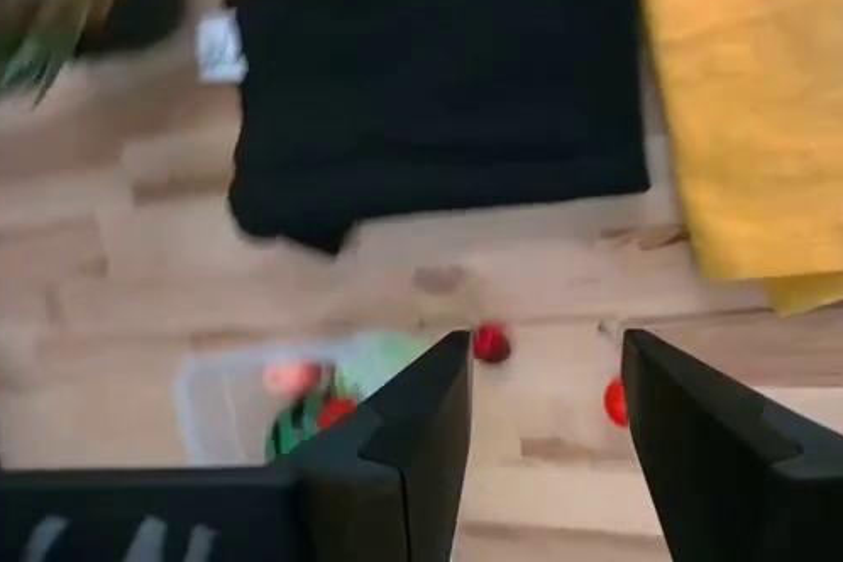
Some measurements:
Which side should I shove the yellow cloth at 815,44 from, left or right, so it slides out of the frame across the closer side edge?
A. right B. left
B
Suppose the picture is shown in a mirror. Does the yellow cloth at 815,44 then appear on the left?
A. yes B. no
A
